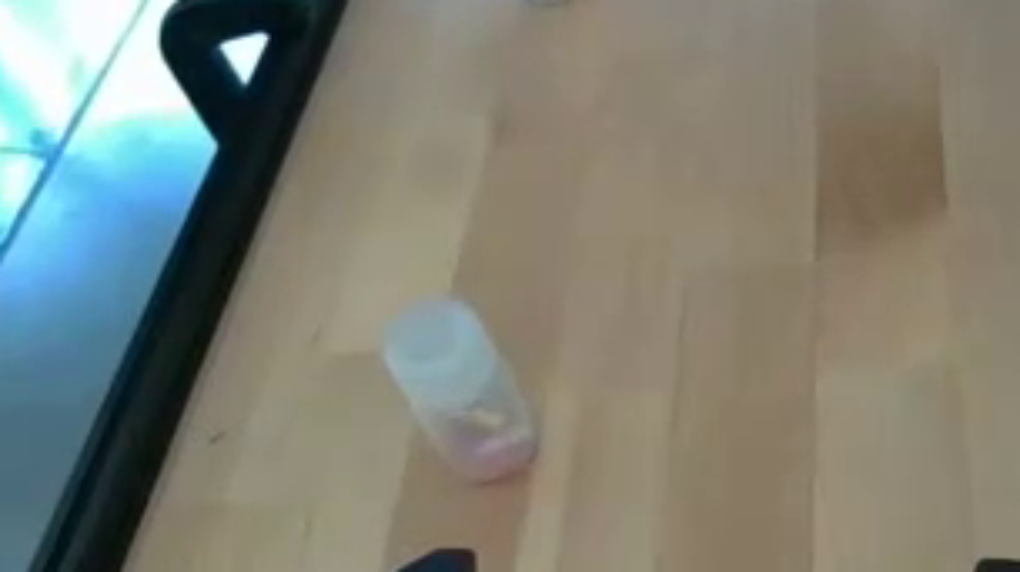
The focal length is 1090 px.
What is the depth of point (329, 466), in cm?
39.0
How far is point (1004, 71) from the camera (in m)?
0.43
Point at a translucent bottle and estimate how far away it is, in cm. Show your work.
Position in the image: (453, 372)
Edge pixels: (415, 417), (504, 364)
Size in pixels = sqrt((504 - 415)**2 + (417 - 364)**2) = 104 px
Physical size ~ 3.2 cm
Distance = focal length * physical size / size in pixels = 1090 * 3.2 / 104 = 33.5 cm
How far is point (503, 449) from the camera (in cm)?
36.4
